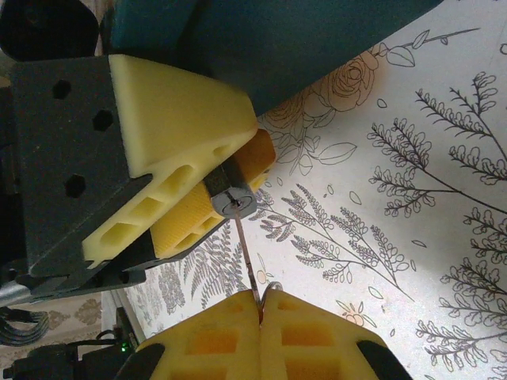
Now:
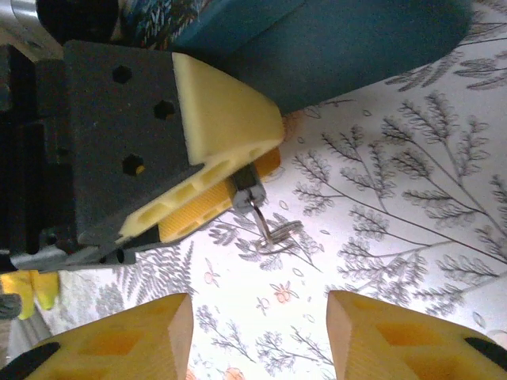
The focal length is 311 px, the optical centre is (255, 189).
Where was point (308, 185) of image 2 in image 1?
[393, 172]
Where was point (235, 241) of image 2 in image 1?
[291, 238]
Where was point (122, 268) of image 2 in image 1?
hidden
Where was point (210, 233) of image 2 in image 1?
[262, 224]
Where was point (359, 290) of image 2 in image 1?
[477, 341]
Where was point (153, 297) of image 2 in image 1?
[207, 287]
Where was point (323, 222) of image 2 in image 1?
[417, 228]
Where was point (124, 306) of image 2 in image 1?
[181, 289]
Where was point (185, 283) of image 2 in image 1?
[237, 277]
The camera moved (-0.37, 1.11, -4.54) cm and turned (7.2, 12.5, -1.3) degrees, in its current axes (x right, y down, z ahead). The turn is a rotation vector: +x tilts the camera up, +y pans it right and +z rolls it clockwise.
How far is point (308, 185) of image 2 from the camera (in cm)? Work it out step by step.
Same point in image 1: (393, 172)
Lens distortion: small
With the camera's turn undone = (393, 172) rotated by (-7.2, -12.5, 1.3) degrees = (318, 213)
Disparity in y = 213 - 185 = 28 px
Pixels from centre = 213 - 189 = 24 px
Depth = (focal length * move down - pixels from centre * move ahead) / disparity = (311 * 1.11 - 24 * (-4.54)) / 28 = (345.21 - (-108.96)) / 28 = 454.17 / 28 = 16.2 cm
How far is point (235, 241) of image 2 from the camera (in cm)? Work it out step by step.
Same point in image 1: (291, 238)
Lens distortion: small
With the camera's turn undone = (291, 238) rotated by (-7.2, -12.5, 1.3) degrees = (221, 279)
Disparity in y = 279 - 241 = 38 px
Pixels from centre = 279 - 189 = 90 px
Depth = (focal length * move down - pixels from centre * move ahead) / disparity = (311 * 1.11 - 90 * (-4.54)) / 38 = (345.21 - (-408.6)) / 38 = 753.81 / 38 = 19.8 cm
